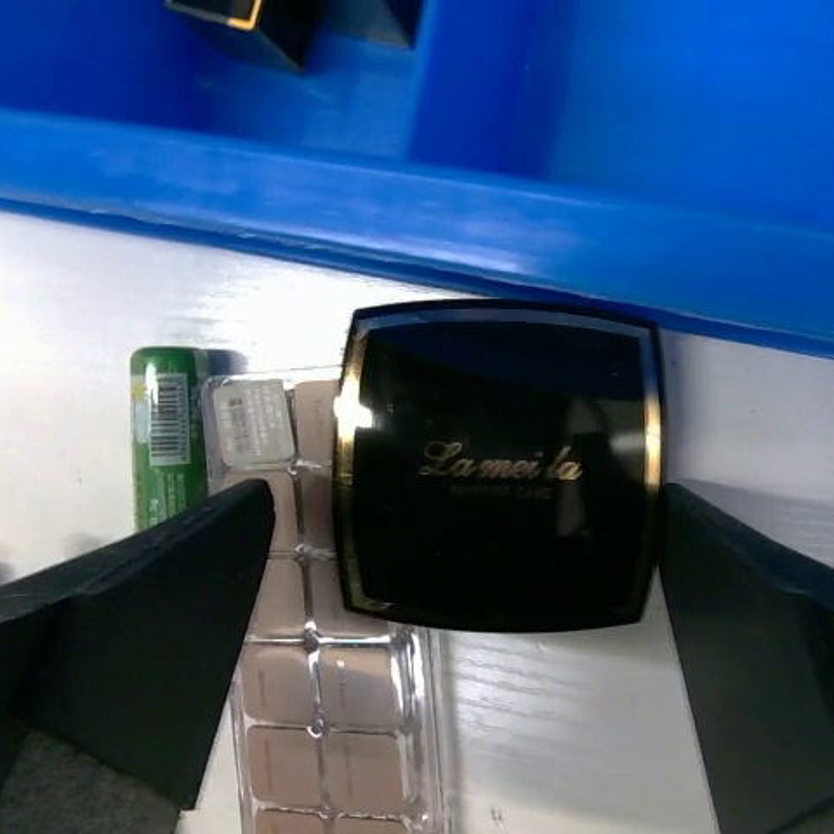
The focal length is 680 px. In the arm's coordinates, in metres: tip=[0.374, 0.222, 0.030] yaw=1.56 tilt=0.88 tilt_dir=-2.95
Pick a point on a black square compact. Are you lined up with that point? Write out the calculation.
Black square compact: at (499, 433)
Going straight down, the gripper lands at: (459, 499)
Error right in the image ≈ 0.012 m
Error up in the image ≈ 0.015 m
Image right, in the arm's axes = (cos(yaw), sin(yaw)) = (cos(1.56), sin(1.56)) = (0.011, 1.000)
Image up, in the arm's axes = (-sin(yaw), cos(yaw)) = (-1.000, 0.011)
Move = error right · image right + error up · image up = 0.012 · (0.011, 1.000) + 0.015 · (-1.000, 0.011) = (-0.015, 0.012) m
New position = tip + move = (0.374, 0.222) + (-0.015, 0.012) = (0.359, 0.234) m
Distance to move = √((-0.015)² + 0.012²) = 0.019 m
Lined up (within 0.02 m)? 0.019 < 0.02, so yes
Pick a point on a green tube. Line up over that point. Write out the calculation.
Green tube: at (167, 374)
Going straight down, the gripper lands at: (459, 499)
Error right in the image ≈ -0.071 m
Error up in the image ≈ 0.028 m
Image right, in the arm's axes = (cos(yaw), sin(yaw)) = (cos(1.56), sin(1.56)) = (0.011, 1.000)
Image up, in the arm's axes = (-sin(yaw), cos(yaw)) = (-1.000, 0.011)
Move = error right · image right + error up · image up = -0.071 · (0.011, 1.000) + 0.028 · (-1.000, 0.011) = (-0.029, -0.071) m
New position = tip + move = (0.374, 0.222) + (-0.029, -0.071) = (0.345, 0.151) m
Distance to move = √((-0.029)² + (-0.071)²) = 0.077 m
Lined up already (within 0.02 m)? 0.077 ≥ 0.02, so no
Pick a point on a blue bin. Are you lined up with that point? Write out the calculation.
Blue bin: at (777, 172)
Going straight down, the gripper lands at: (459, 499)
Error right in the image ≈ 0.065 m
Error up in the image ≈ 0.069 m
Image right, in the arm's axes = (cos(yaw), sin(yaw)) = (cos(1.56), sin(1.56)) = (0.011, 1.000)
Image up, in the arm's axes = (-sin(yaw), cos(yaw)) = (-1.000, 0.011)
Move = error right · image right + error up · image up = 0.065 · (0.011, 1.000) + 0.069 · (-1.000, 0.011) = (-0.068, 0.066) m
New position = tip + move = (0.374, 0.222) + (-0.068, 0.066) = (0.306, 0.288) m
Distance to move = √((-0.068)² + 0.066²) = 0.095 m
Lined up (within 0.02 m)? 0.095 ≥ 0.02, so no
